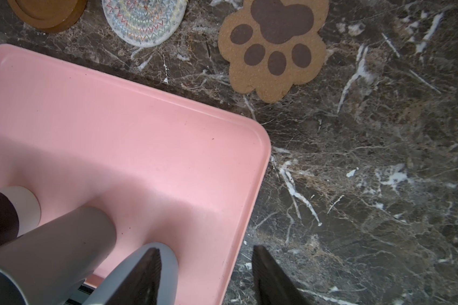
Say whether the brown paw-shaped coaster located at 272,46 is left of the gripper. -> no
What's the distance from the claw tips to the brown saucer-like disc located at 51,11? -> approximately 12.4 inches
Figure out the distance from the fingertips to the whitish round coaster located at 143,16. -> approximately 9.7 inches
Distance of the brown paw-shaped coaster located at 272,46 from the lens? -> approximately 7.9 inches
Is the brown paw-shaped coaster located at 272,46 higher or lower than the gripper's aim point in the wrist camera, and by what distance? -> 3.8 inches up
